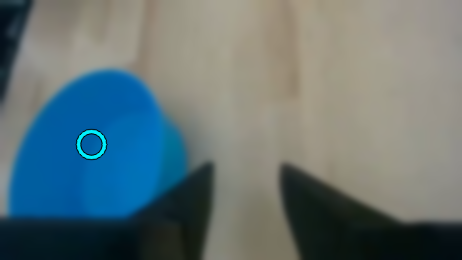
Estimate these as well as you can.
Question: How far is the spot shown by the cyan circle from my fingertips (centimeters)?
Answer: About 14.4 centimeters straight-line.

